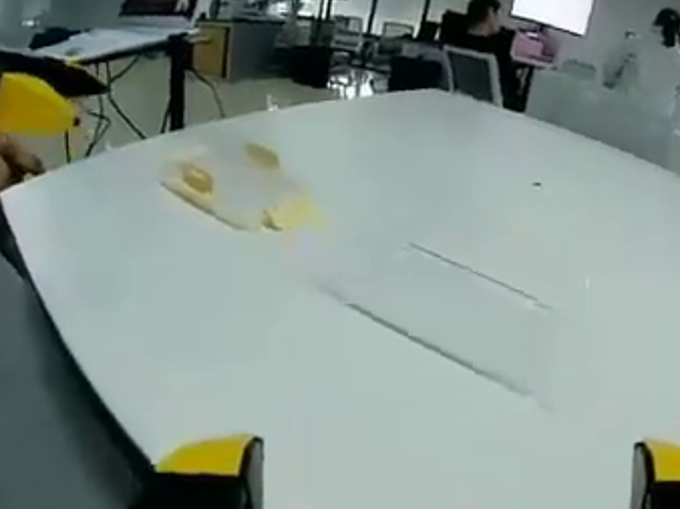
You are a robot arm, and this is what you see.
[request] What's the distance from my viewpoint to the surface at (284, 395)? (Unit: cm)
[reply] 23.7
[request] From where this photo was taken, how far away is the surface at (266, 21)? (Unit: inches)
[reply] 177.6
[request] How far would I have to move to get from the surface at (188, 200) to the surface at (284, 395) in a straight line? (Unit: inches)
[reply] 10.7
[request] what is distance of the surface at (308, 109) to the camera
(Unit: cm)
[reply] 80.4
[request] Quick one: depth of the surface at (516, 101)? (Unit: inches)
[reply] 84.7
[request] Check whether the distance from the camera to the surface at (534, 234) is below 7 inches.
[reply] Nope
